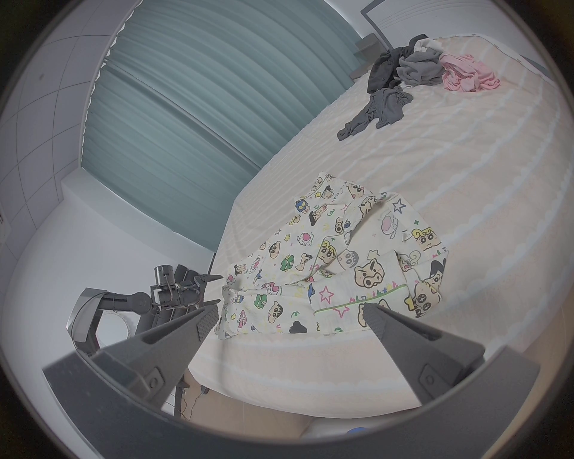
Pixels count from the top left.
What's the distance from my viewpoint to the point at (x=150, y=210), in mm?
1813 mm
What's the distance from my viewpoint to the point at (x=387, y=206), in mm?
256 mm
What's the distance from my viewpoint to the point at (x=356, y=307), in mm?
201 mm
